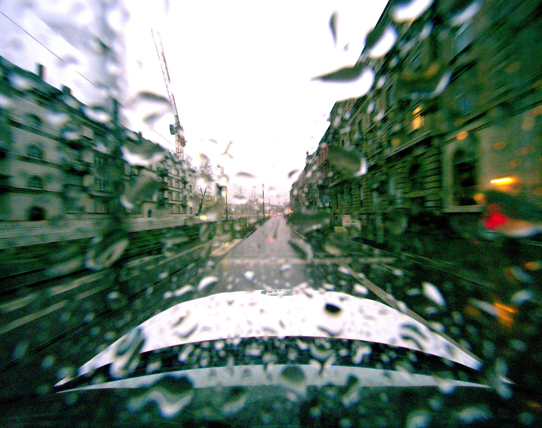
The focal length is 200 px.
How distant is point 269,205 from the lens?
2158 inches

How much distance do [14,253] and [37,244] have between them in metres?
2.15

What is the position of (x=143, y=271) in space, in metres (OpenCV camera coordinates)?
(-2.51, 1.10, 3.88)

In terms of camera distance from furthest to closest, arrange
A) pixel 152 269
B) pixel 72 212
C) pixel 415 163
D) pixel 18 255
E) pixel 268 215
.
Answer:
pixel 268 215, pixel 72 212, pixel 415 163, pixel 18 255, pixel 152 269

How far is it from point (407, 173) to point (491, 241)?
27.2ft

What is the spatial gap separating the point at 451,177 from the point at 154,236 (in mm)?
21928

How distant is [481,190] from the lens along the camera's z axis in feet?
34.0

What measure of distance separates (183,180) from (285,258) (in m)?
52.9

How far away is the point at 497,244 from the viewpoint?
27.9 feet

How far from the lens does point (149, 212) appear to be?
4027 cm

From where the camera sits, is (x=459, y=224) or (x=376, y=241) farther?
(x=459, y=224)

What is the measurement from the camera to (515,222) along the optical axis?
8590 mm

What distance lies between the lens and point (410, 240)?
10312mm

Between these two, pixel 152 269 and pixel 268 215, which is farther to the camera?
pixel 268 215

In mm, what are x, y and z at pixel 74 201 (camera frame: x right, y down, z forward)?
(-25098, -1425, 25442)

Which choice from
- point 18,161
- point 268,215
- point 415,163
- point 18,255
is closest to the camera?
point 18,255

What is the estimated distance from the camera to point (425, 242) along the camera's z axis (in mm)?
9794

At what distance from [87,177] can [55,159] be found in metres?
4.01

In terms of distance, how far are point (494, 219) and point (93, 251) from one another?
738 inches

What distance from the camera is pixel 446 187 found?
12.6 meters

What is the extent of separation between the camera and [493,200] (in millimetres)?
9858

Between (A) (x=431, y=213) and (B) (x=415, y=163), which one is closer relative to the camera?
(A) (x=431, y=213)

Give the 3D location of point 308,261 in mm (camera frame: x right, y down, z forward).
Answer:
(1094, 1566, 6646)
